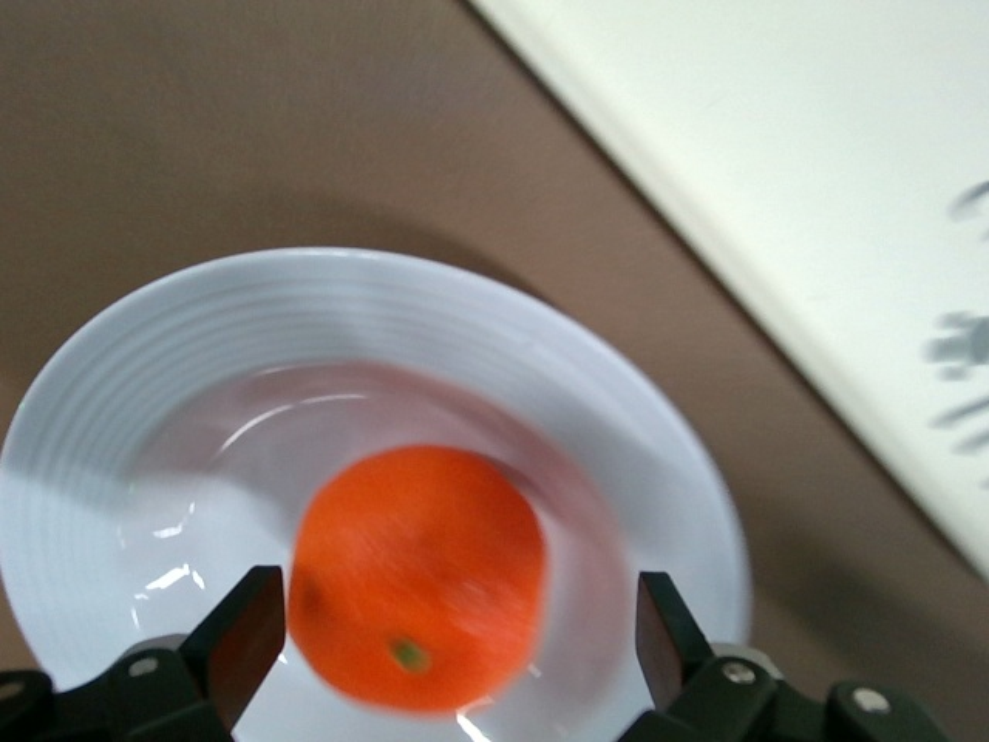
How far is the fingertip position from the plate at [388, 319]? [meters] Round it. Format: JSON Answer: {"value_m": 0.08}
